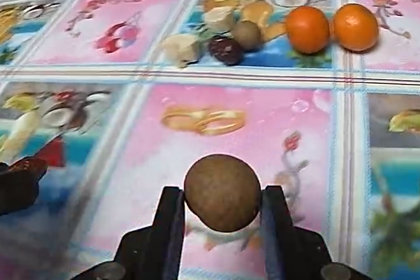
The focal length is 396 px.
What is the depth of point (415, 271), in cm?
14.5
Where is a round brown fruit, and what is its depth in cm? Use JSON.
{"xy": [222, 200], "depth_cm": 11.0}
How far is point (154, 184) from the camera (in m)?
0.205
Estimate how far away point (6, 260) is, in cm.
18.0
